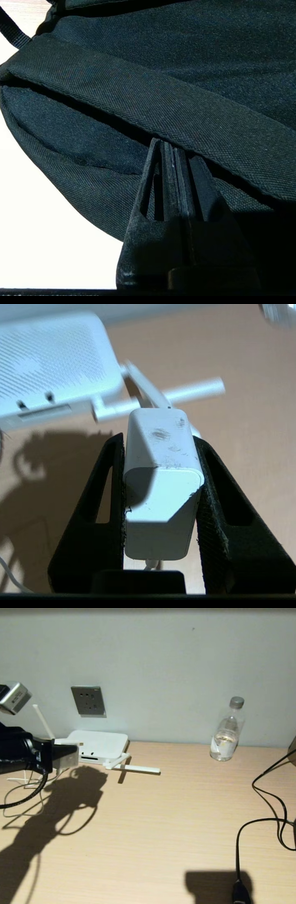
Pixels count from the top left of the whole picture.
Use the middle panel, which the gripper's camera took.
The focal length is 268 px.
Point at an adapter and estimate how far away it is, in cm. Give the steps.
Location: (160, 485)
Edges: (125, 483), (203, 483)
Apparent span = 203 − 125 = 78 px
Real span ≈ 2.8 cm
Distance = focal length × real span / apparent span = 268 × 2.8 / 78 = 9.6 cm
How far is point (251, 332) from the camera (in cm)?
38.2
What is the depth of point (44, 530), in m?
0.278
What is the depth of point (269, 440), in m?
0.322
